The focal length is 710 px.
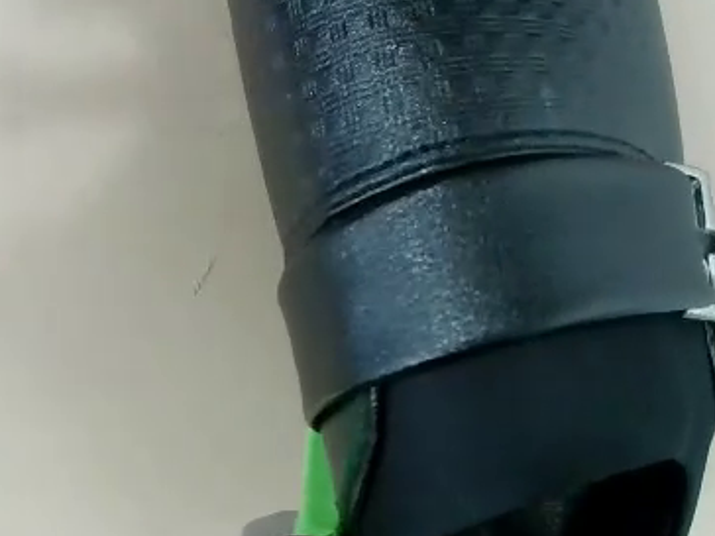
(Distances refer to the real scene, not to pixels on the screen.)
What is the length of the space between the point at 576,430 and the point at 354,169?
0.147 feet

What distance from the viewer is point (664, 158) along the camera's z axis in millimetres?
99

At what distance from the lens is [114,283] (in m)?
0.168

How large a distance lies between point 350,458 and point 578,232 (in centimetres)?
4.3

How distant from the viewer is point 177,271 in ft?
0.554

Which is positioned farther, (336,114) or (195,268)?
(195,268)

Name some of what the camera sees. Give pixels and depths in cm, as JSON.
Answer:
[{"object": "small metal buckle", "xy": [714, 252], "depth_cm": 9.6}]

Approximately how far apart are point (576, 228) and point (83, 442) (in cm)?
15.2

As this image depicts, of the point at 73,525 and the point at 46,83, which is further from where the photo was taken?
the point at 73,525

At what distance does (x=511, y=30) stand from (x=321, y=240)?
1.56 inches

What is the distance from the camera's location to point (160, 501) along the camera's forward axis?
0.640ft

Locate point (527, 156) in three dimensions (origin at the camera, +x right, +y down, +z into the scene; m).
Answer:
(0.022, -0.015, 0.090)

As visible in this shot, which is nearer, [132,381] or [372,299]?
[372,299]

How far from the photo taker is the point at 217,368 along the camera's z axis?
0.591ft

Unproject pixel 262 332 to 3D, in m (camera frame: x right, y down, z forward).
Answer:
(-0.024, 0.016, 0.178)

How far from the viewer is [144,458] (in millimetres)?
188

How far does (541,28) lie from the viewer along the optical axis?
94 millimetres

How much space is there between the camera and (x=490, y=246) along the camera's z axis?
0.088 metres
